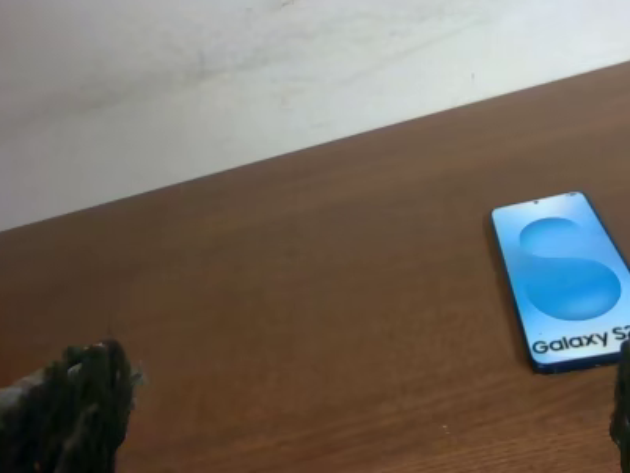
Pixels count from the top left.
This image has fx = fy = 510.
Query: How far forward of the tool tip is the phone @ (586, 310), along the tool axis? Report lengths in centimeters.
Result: 17.0 cm
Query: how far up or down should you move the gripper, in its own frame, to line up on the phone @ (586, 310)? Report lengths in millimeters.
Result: 124 mm down
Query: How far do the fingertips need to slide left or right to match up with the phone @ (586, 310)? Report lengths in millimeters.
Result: 121 mm to the right
